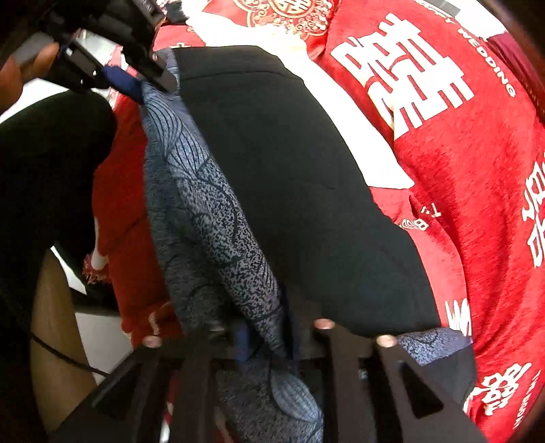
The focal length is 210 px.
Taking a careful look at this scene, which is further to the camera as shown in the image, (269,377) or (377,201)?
(377,201)

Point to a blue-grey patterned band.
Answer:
[204, 218]

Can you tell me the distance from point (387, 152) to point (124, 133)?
15.92 inches

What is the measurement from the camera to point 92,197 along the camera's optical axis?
0.422 feet

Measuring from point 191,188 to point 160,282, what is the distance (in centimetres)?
6.6

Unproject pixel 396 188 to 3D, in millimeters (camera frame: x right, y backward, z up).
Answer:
(218, -304, 72)

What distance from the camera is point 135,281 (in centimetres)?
11.8

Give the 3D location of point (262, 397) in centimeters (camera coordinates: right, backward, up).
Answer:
(-0.3, -7.0, -7.1)

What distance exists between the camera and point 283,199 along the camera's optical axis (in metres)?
0.130

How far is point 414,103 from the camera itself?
0.317 metres

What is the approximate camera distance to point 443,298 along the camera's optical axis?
220 millimetres

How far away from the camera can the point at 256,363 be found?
0.078m

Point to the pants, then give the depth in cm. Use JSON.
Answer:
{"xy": [279, 164], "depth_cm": 14.1}

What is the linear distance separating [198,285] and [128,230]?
75 mm

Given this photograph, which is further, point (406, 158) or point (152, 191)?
point (406, 158)

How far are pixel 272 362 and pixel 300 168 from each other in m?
0.123

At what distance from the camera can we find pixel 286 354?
79 millimetres

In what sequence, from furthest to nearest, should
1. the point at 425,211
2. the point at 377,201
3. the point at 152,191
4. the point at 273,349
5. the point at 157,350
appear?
the point at 425,211
the point at 377,201
the point at 152,191
the point at 273,349
the point at 157,350

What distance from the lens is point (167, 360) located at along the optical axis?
0.058 m
